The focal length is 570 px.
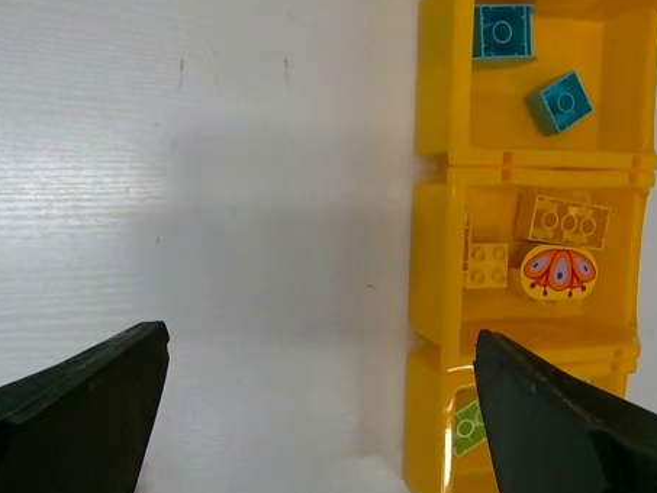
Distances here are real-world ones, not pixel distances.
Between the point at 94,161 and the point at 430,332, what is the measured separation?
228mm

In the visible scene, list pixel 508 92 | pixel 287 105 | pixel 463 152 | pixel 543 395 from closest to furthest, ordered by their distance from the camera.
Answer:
pixel 543 395, pixel 463 152, pixel 287 105, pixel 508 92

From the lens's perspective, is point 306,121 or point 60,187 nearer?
point 60,187

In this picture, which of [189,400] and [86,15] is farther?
[189,400]

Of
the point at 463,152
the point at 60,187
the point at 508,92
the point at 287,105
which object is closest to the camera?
the point at 463,152

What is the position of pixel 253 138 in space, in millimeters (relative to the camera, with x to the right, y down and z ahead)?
(-47, -68, 365)

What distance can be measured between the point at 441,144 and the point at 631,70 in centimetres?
16.2

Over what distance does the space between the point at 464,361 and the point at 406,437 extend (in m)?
0.105

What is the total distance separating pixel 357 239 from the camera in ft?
1.274

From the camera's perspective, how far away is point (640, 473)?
6.5 centimetres

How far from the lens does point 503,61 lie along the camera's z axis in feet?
1.212

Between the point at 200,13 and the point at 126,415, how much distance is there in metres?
0.289

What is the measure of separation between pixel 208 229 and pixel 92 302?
0.083 meters

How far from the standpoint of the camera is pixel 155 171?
1.157 feet

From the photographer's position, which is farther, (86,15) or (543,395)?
(86,15)

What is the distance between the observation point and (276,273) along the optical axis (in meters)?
0.377

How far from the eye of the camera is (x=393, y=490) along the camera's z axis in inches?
16.33

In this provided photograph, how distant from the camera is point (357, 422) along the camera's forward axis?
402 millimetres

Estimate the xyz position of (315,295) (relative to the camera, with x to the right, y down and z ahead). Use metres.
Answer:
(-0.009, 0.033, 0.385)

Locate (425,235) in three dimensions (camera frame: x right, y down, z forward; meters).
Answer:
(0.062, -0.007, 0.364)

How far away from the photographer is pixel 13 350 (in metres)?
0.342

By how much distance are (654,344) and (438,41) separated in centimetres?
31.2

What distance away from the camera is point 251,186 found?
36.7 centimetres
